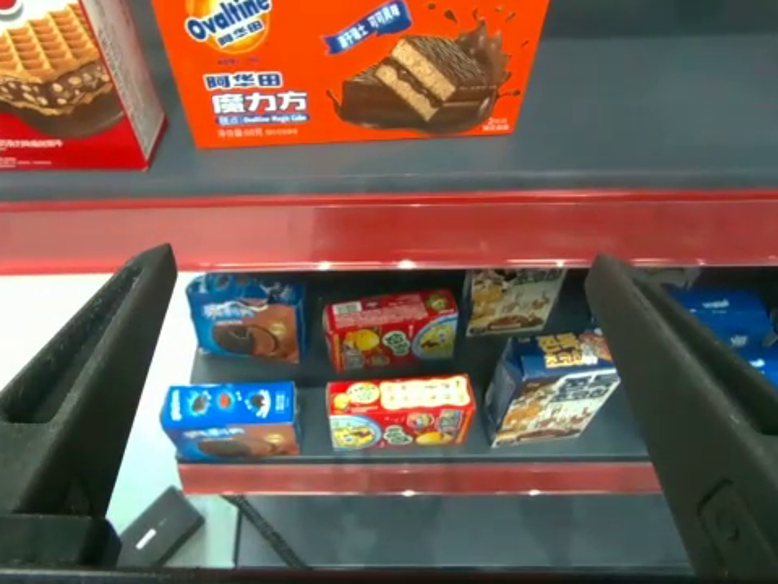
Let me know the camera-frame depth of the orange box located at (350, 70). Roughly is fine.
That's 0.26 meters.
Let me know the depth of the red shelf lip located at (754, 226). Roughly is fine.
That's 0.27 meters.
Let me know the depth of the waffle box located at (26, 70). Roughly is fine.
That's 0.24 meters.
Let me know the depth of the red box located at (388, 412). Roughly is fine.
That's 0.53 meters.
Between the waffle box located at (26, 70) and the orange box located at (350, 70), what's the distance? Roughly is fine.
roughly 0.15 meters
